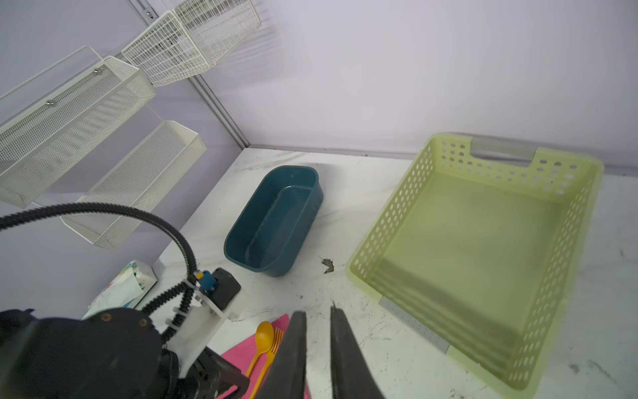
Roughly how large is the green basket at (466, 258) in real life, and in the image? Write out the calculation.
Real size ≈ 28.5 cm
Opposite edges: (435, 344), (508, 144)
Apparent size = √((508 − 435)² + (344 − 144)²) = 213 px
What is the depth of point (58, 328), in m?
0.12
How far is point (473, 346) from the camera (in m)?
0.28
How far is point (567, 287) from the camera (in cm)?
22.1
